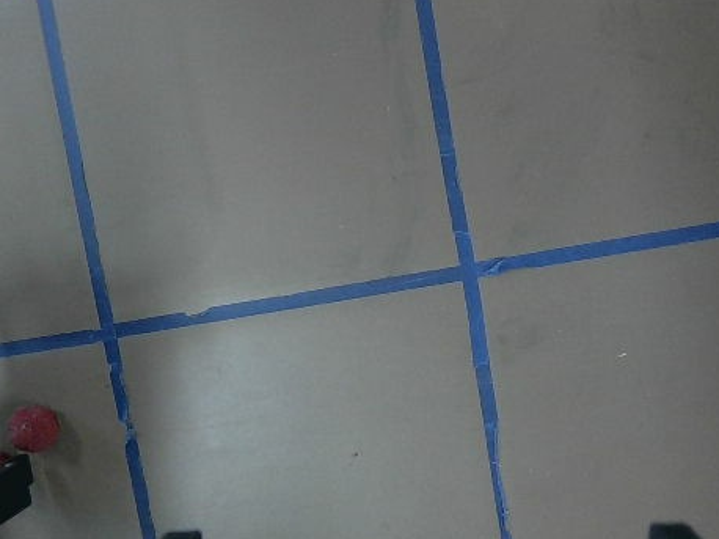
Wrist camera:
Point <711, 7> lies at roughly 18 inches from the camera.
As the crow flies, point <711, 7> to point <214, 129> is 13 inches.
Point <222, 101> has a depth from the camera of 19 inches.
